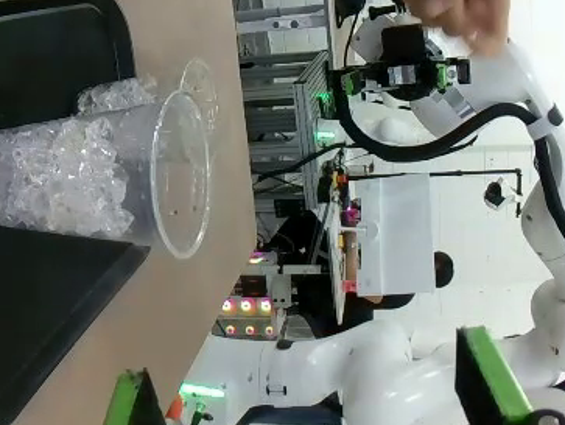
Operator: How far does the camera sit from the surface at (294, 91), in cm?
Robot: 238.4 centimetres.
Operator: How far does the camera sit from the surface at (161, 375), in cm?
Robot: 61.5 centimetres.
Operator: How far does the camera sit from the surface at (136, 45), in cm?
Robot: 55.5 centimetres.
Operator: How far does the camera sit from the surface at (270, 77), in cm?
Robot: 262.0 centimetres.
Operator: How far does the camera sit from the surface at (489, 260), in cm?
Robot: 420.3 centimetres.
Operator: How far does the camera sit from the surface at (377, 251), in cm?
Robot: 257.7 centimetres.
